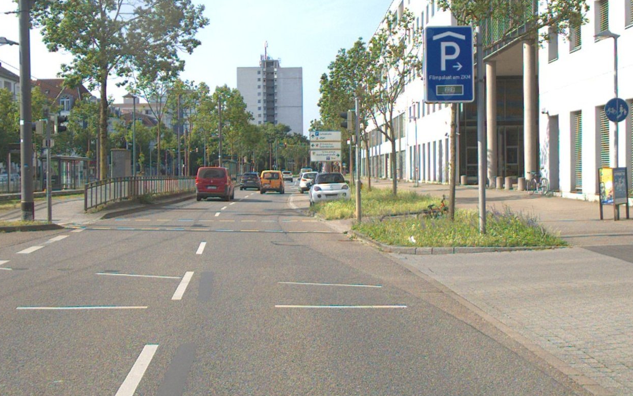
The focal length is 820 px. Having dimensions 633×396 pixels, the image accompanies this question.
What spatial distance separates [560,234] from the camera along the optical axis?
57.8ft

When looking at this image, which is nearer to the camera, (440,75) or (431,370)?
(431,370)

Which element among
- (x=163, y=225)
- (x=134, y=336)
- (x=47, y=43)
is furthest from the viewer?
(x=47, y=43)

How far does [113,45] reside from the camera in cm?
3026

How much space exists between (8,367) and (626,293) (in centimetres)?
734

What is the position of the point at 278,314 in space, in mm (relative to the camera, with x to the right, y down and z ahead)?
(-420, 1224, 9155)

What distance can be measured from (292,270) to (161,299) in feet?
12.3

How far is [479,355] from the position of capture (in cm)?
718

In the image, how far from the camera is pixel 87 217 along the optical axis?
90.2ft

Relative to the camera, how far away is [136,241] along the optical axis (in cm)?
1920

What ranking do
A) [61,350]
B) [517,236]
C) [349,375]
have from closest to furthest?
[349,375] → [61,350] → [517,236]

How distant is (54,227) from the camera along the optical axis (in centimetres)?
2236

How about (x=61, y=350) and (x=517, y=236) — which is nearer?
(x=61, y=350)

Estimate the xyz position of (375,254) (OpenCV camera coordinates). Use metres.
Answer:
(1.17, 1.07, 16.61)

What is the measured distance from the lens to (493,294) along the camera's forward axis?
10.9m

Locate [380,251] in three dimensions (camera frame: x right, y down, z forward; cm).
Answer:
(132, 106, 1720)

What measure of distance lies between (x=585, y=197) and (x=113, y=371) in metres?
26.0

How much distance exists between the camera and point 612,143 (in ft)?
90.2

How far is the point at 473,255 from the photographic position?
15.6m

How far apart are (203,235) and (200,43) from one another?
44.0 feet

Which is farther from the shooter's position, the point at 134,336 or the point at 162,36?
the point at 162,36

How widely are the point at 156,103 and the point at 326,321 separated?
4055cm

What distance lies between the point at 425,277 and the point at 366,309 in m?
3.39
